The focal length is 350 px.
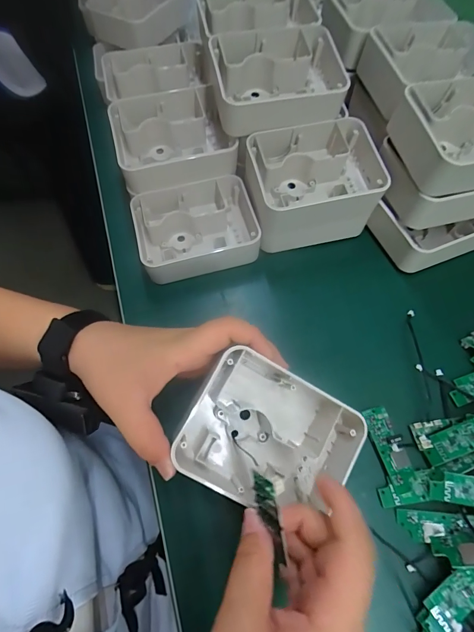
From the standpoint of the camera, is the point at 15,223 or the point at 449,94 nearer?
the point at 449,94

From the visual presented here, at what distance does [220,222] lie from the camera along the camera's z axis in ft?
1.328

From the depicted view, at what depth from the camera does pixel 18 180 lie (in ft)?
3.961

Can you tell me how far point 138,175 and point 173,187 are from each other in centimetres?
4.1

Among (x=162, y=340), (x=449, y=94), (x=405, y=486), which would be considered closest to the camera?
(x=162, y=340)

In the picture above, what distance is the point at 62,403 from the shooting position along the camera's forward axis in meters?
0.274

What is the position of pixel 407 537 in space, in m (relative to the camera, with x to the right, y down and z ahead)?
(0.136, 0.177, 0.278)

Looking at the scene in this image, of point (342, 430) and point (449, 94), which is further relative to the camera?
point (449, 94)

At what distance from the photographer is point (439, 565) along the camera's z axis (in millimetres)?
268

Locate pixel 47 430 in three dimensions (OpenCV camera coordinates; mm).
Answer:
(-131, 79, 241)

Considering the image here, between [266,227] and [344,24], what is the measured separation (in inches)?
8.86

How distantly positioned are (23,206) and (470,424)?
1.474m

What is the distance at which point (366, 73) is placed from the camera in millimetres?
368

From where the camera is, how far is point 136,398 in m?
0.244

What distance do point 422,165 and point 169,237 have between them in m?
0.264

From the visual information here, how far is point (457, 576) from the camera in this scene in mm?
256

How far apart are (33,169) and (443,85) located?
123.0 centimetres

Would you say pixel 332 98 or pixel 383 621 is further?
pixel 332 98

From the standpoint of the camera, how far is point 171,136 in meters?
0.381

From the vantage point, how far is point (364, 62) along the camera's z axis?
367mm

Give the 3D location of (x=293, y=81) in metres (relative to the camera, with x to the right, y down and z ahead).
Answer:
(0.059, -0.245, 0.364)

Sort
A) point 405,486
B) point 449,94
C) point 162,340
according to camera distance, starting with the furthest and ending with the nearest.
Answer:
point 449,94, point 405,486, point 162,340

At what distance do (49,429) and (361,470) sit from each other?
0.823 feet
